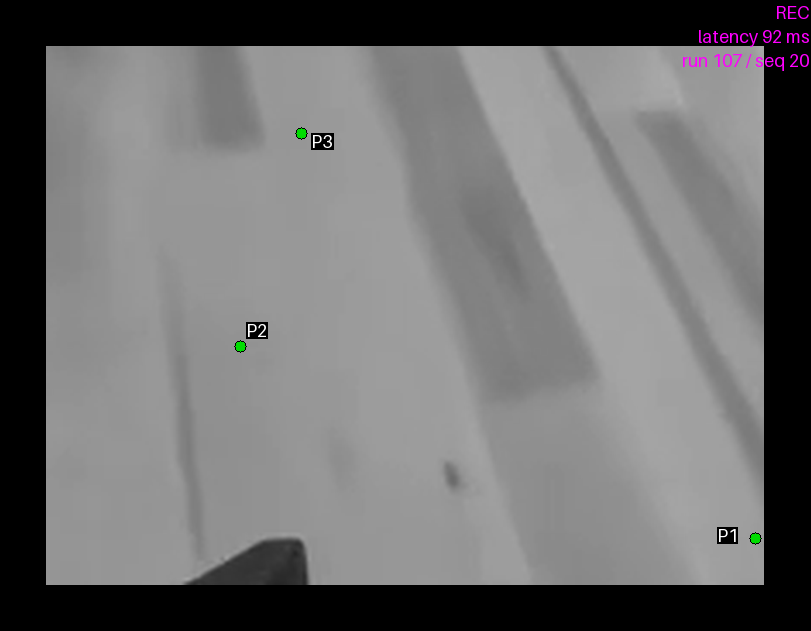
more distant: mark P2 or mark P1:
Mark P2.
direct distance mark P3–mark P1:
25 cm.
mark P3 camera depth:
46 cm.
